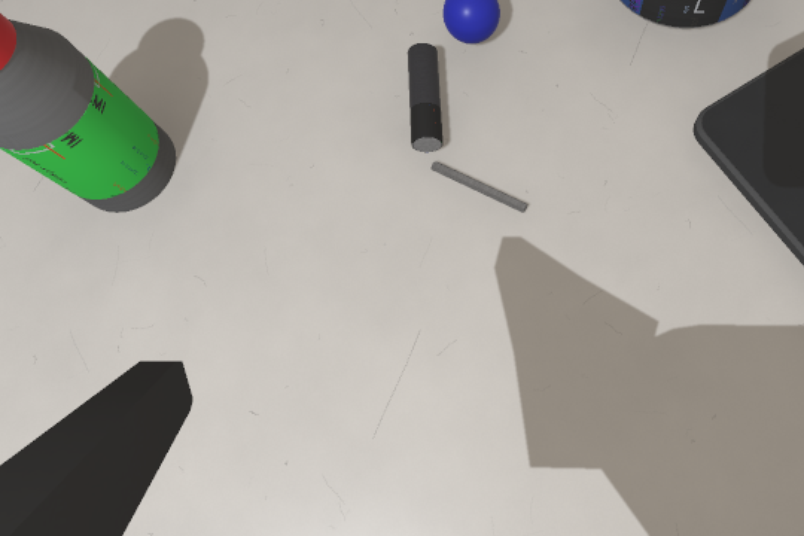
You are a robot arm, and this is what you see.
Centering the claw on the battery @ [425, 97] means moving it 1.3 inches left and 0.2 inches up.
Centering the claw on the bottle @ [78, 122] means moving it 6.2 inches left and 0.2 inches up.
Centering the claw on the ball @ [471, 20] means moving it 0.5 inches left and 1.4 inches up.
